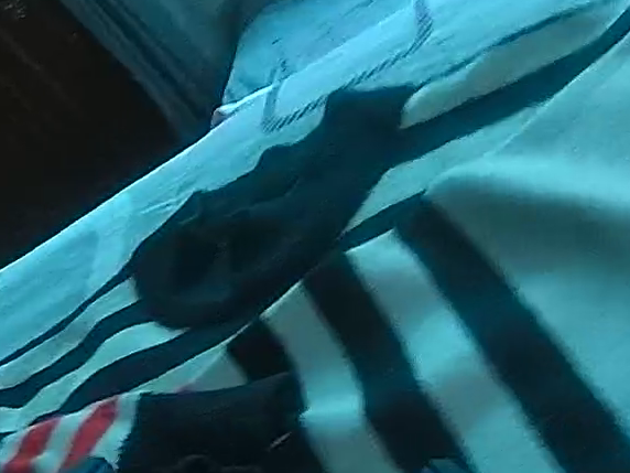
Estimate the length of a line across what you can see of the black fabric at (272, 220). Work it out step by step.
Actual size ≈ 14.3 cm
Opposite edges: (145, 309), (395, 135)
Size in the image = √((395 - 145)² + (309 - 135)²) = 305 px
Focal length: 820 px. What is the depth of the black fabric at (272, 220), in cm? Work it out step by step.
Depth = focal length × actual size / size in the image = 820 × 14.3 / 305 = 38.4 cm
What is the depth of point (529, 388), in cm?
20.5
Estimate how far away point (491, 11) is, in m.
0.366
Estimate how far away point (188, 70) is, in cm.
182.3
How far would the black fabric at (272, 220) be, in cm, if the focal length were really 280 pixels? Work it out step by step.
Depth = focal length × actual size / size in the image = 280 × 14.3 / 305 = 13.1 cm
